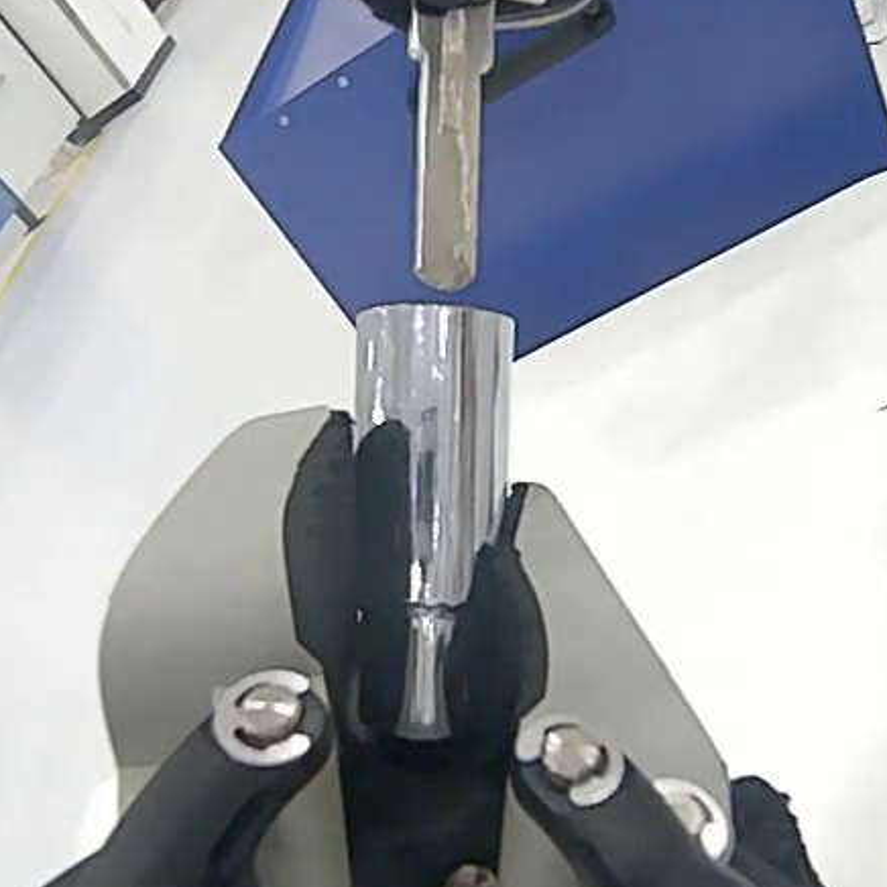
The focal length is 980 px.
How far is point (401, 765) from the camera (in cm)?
11.4
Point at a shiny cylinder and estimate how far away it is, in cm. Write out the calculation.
Pixel: (436, 371)
Edges: (424, 737), (436, 304)
Size in the image = sqrt((436 - 424)**2 + (737 - 304)**2) = 433 px
Real size ~ 5.2 cm
Distance from the camera = focal length * real size / size in the image = 980 * 5.2 / 433 = 11.8 cm
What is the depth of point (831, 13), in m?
0.602
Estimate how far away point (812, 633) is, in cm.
41.4
